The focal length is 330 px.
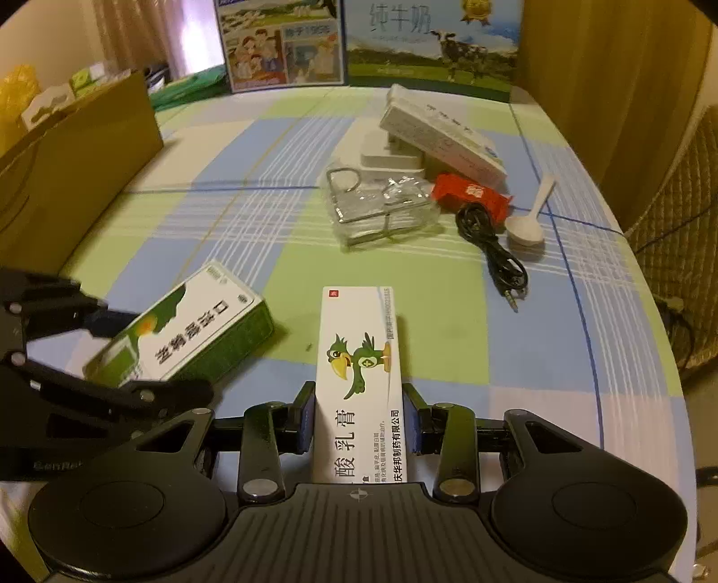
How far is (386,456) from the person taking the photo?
4.61 inches

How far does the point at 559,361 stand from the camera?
182 mm

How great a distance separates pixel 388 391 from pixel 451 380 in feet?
0.210

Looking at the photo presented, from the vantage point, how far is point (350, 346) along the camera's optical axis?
14.4 centimetres

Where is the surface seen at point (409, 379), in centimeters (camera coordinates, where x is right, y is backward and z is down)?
(2.9, -18.2, 3.8)

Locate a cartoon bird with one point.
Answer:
[361,381]

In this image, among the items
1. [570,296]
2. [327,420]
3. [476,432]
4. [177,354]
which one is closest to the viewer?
[476,432]

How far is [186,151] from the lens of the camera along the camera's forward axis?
1.227 feet

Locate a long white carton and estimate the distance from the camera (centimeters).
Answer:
(444, 134), 24.6 centimeters

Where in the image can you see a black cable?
(493, 242)

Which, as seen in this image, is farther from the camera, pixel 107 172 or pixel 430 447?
pixel 107 172

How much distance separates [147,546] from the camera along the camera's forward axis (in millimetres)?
35

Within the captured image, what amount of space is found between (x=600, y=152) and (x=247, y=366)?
85.2 cm

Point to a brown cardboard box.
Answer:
[76, 179]

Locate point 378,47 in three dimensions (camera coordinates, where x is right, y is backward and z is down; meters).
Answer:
(0.034, -0.414, -0.419)

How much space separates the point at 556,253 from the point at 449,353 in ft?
0.458

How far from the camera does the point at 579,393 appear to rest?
16.8 centimetres

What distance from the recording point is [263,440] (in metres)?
0.075

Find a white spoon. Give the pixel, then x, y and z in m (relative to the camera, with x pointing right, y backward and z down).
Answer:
(530, 215), at (0.154, -0.262, -0.084)

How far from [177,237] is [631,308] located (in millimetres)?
392

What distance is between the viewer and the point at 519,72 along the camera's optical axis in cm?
49.1

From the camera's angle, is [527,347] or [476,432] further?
[527,347]

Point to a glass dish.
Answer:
[382,215]
